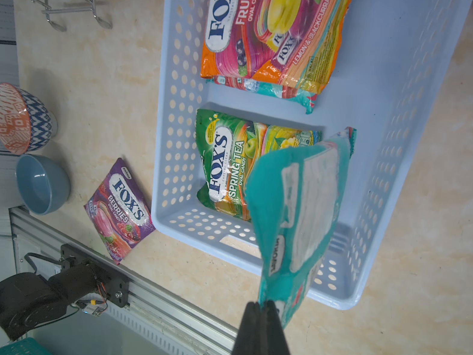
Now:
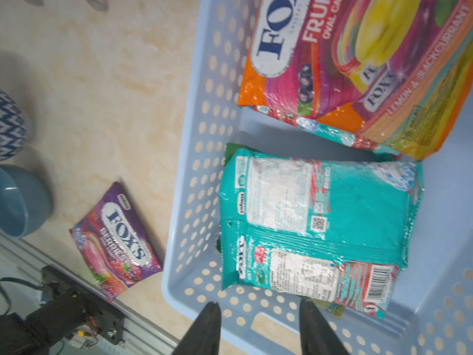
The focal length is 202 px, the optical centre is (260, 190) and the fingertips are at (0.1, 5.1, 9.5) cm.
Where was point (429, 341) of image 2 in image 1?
[357, 245]
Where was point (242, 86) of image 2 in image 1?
[202, 61]
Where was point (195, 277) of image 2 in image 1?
[179, 215]
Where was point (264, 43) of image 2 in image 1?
[213, 30]
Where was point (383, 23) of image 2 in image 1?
[282, 5]
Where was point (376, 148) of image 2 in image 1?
[296, 94]
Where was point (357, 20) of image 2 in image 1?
[266, 6]
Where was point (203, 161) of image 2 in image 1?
[177, 130]
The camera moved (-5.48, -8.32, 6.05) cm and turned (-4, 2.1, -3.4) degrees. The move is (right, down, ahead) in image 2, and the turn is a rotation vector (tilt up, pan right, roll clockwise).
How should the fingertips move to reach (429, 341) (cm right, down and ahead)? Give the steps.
In image 1: (357, 245)
Lens distortion: small
With the camera's turn undone = (357, 245) rotated by (4, -2.1, 3.4) degrees = (344, 235)
Shift in y = 235 − 341 = -106 px
Pixels from centre = 235 − 190 = 45 px
Depth = (focal length × move down − pixels from centre × move ahead) ÷ shift = (202 × (-8.32) − 45 × 6.05) ÷ (-106) = (-1680.64 − 272.25) ÷ (-106) = -1952.89 ÷ (-106) = 18.4 cm
Right of the camera ≈ 15.5 cm
Down from the camera ≈ 12.9 cm
From the fingertips = (right, down, depth) − fingertips = (15.5, 12.9, 18.4) − (0.1, 5.1, 9.5) = (15.4, 7.8, 8.9) cm
Would the fingertips close on that exact spot? no
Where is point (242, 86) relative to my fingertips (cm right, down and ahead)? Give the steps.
In image 1: (202, 61)
Lens distortion: small, but non-square pixels can throw off triangulation
Estimated depth ≈ 16.9 cm
Right of the camera ≈ -1.5 cm
Down from the camera ≈ -8.1 cm
From the fingertips = (right, down, depth) − fingertips = (-1.5, -8.1, 16.9) − (0.1, 5.1, 9.5) = (-1.6, -13.2, 7.4) cm
Would the fingertips close on that exact spot? no
